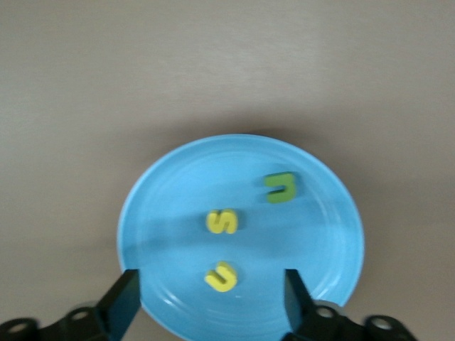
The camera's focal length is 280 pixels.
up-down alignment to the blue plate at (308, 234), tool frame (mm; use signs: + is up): 5
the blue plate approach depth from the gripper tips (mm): 69
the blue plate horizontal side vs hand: right
